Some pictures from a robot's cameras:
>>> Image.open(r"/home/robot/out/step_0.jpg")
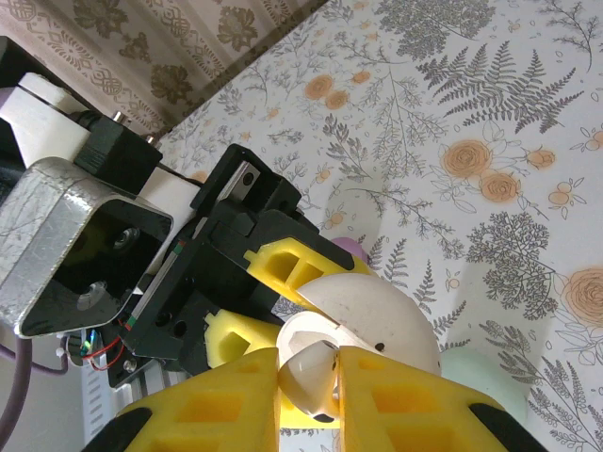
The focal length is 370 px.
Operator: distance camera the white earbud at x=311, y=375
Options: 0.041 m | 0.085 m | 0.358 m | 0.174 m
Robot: 0.085 m
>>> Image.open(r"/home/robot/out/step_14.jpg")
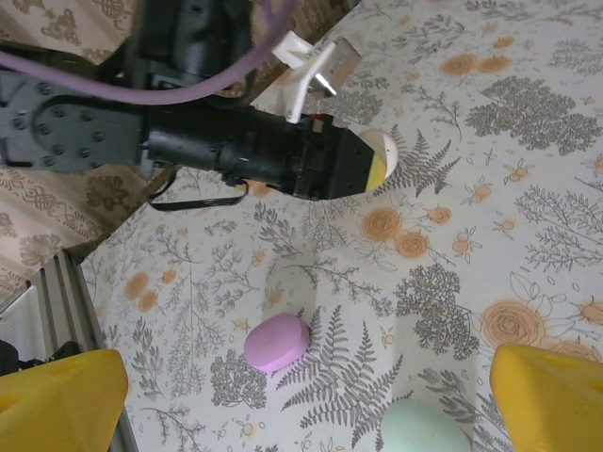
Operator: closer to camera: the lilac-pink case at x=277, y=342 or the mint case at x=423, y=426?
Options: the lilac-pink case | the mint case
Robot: the mint case
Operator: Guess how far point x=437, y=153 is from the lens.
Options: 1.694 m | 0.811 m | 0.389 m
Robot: 0.389 m
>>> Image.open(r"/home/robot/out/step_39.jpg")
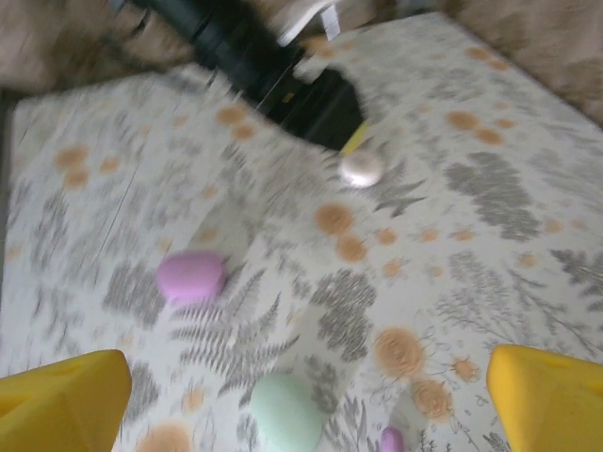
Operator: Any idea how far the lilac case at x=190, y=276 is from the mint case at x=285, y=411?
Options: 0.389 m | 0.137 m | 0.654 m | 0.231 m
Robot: 0.137 m
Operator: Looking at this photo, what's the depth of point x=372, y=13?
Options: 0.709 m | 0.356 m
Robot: 0.709 m
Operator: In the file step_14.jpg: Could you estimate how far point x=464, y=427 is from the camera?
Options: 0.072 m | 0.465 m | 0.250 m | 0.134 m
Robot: 0.250 m
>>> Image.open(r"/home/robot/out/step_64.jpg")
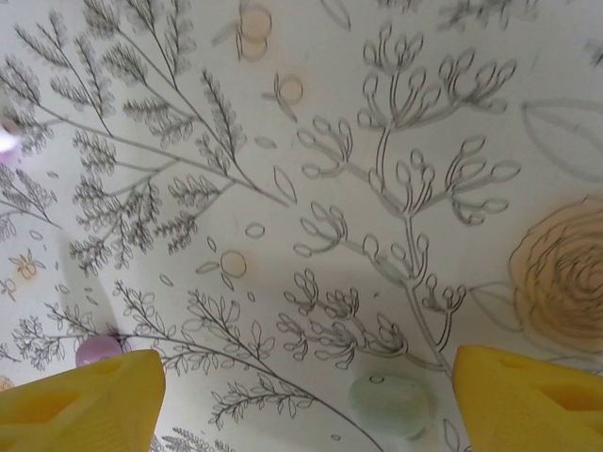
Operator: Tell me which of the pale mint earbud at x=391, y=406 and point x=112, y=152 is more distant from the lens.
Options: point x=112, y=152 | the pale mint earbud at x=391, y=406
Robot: point x=112, y=152
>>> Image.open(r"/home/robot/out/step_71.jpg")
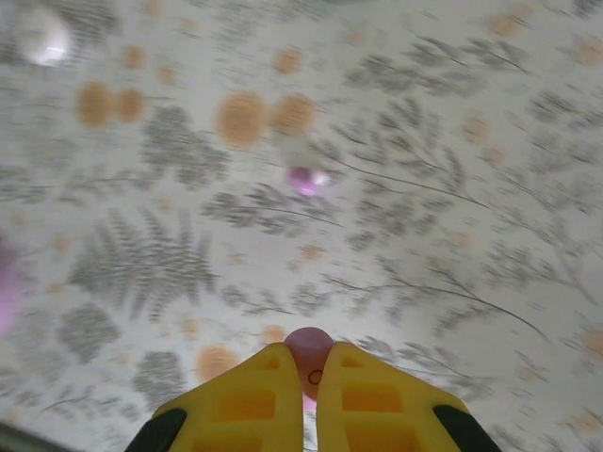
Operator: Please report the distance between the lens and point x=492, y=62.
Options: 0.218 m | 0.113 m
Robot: 0.218 m
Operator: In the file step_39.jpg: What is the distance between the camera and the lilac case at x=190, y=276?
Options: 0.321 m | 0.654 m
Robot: 0.321 m
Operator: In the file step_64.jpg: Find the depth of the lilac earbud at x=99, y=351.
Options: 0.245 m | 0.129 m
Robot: 0.129 m
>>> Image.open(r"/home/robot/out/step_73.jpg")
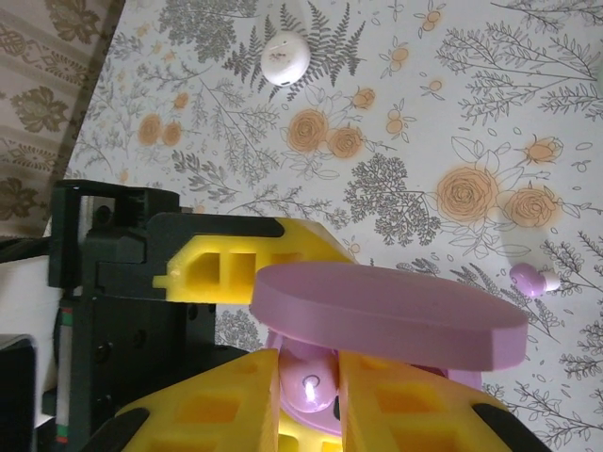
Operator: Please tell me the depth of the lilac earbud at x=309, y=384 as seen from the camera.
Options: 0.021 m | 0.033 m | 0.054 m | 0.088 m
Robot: 0.088 m
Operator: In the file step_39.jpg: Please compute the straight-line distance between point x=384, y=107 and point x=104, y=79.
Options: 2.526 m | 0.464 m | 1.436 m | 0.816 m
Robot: 0.464 m
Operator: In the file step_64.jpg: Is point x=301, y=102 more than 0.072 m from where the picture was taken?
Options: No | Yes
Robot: Yes
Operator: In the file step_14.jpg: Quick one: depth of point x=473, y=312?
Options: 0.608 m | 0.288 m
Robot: 0.288 m
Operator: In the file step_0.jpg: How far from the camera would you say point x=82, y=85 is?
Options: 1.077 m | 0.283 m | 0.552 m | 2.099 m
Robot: 0.552 m
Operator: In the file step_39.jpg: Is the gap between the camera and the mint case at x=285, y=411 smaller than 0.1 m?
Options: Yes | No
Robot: No
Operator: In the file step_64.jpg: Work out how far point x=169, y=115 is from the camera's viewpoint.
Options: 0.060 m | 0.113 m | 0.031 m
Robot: 0.113 m
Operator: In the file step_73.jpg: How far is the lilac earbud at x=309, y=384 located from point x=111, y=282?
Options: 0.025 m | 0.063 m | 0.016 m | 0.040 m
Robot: 0.063 m
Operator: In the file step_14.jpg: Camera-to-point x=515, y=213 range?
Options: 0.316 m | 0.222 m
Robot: 0.316 m
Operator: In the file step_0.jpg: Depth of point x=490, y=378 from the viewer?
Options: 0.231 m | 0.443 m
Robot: 0.231 m
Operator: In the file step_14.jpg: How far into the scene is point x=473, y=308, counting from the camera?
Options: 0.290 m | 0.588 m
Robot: 0.290 m
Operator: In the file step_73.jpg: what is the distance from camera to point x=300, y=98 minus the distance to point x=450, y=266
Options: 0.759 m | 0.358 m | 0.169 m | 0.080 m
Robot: 0.080 m
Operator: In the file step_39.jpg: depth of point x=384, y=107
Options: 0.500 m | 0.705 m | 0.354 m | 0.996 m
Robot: 0.500 m
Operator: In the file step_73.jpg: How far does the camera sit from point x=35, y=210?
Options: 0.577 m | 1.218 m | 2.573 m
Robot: 0.577 m
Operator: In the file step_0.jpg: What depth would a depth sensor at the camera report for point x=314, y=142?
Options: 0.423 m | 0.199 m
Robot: 0.423 m
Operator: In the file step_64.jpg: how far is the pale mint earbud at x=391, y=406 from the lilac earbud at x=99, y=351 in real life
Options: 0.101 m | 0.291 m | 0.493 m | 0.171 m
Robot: 0.101 m
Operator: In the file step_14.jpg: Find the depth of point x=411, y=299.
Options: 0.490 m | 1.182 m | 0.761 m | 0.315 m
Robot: 0.315 m
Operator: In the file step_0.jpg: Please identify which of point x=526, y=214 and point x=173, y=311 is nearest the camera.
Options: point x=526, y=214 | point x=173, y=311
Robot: point x=173, y=311
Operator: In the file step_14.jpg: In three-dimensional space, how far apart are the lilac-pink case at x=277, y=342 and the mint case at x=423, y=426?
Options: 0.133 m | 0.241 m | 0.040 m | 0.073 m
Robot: 0.133 m
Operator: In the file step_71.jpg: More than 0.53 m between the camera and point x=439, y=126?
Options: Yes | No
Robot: No
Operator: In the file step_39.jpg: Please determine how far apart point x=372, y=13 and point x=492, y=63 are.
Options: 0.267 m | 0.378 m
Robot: 0.267 m
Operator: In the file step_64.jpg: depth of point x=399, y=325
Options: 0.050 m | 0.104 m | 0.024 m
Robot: 0.104 m
